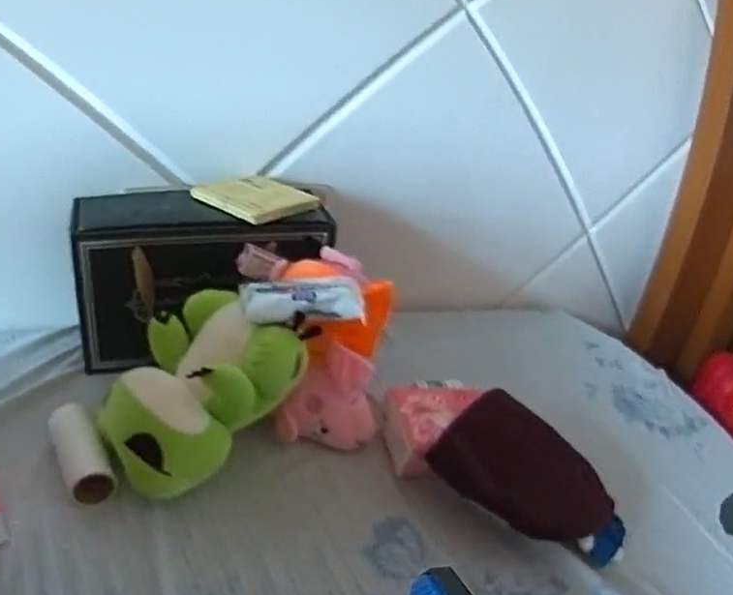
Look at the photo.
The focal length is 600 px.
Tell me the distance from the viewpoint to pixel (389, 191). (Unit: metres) ~0.803 metres.
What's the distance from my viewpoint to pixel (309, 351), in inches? ~22.8 inches.
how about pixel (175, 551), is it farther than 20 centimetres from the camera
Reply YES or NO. YES.
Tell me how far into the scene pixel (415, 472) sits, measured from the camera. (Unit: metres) ~0.584 metres.
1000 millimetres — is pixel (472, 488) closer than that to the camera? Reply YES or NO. YES.
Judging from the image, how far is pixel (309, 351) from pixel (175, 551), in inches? ~9.0 inches.
